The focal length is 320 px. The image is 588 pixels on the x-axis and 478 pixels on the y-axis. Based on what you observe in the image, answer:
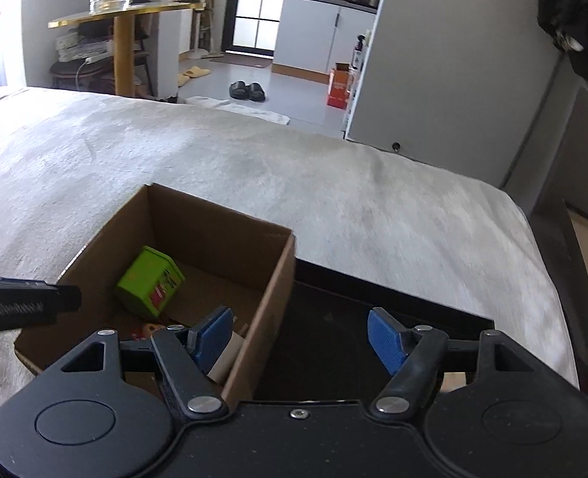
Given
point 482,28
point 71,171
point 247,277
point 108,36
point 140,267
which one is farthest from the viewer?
point 108,36

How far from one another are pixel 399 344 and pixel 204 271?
27.1 centimetres

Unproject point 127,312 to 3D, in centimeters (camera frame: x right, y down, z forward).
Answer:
(-16.7, 7.3, 28.4)

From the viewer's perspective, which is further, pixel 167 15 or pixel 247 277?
pixel 167 15

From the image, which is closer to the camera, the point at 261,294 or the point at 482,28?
the point at 261,294

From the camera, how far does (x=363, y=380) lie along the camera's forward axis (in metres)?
0.285

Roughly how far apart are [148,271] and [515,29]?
66.32 inches

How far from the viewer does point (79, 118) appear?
23.91 inches

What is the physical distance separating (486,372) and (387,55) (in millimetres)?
1555

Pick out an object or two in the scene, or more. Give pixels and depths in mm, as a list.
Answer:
- gold side table (124, 34): 811 mm
- green box (149, 281): 260 mm
- open cardboard box (274, 279): 234 mm
- black tray (334, 318): 334 mm

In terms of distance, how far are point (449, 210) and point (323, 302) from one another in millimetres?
339

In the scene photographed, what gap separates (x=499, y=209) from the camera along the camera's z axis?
1.848 ft

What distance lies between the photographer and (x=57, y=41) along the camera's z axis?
3.460 ft

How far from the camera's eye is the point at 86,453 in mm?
37

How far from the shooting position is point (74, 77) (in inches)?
43.11

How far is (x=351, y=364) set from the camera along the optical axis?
297 millimetres

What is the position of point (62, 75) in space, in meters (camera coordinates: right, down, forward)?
(-1.129, -0.784, 1.094)

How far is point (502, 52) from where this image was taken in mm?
1075
